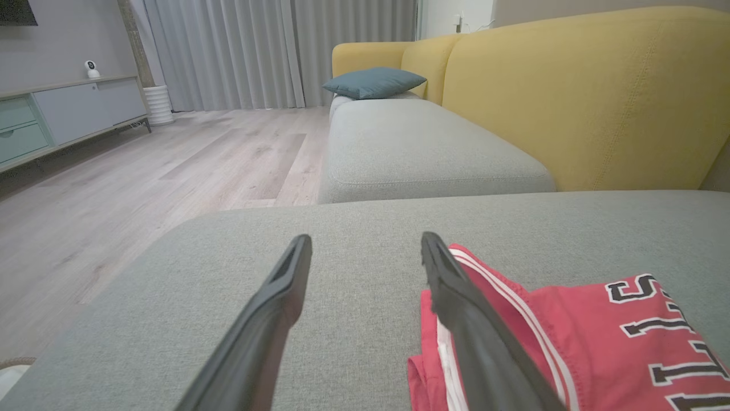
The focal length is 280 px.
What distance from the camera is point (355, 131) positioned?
2.939 feet

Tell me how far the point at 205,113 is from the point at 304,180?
2669 mm

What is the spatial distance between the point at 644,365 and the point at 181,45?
14.069 feet

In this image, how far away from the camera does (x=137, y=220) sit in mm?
1151

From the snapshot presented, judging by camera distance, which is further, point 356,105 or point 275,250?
point 356,105

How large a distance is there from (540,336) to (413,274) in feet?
0.418

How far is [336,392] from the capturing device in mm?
193

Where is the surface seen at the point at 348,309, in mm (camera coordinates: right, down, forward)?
(-15, 84, 253)

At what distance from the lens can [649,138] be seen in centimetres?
53.7

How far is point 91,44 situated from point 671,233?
3.627m

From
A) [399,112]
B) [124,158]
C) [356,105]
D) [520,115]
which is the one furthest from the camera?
[124,158]

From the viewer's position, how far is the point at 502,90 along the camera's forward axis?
3.059 ft

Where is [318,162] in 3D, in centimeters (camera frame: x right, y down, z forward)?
(-28.8, -33.9, 172.1)

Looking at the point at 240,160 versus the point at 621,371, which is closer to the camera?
the point at 621,371

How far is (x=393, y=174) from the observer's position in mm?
628

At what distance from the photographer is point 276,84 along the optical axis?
3400mm

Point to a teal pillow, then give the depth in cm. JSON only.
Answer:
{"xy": [373, 83], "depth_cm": 158.6}

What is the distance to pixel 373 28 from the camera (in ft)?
10.493

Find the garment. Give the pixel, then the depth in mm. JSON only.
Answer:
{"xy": [599, 337], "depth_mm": 187}
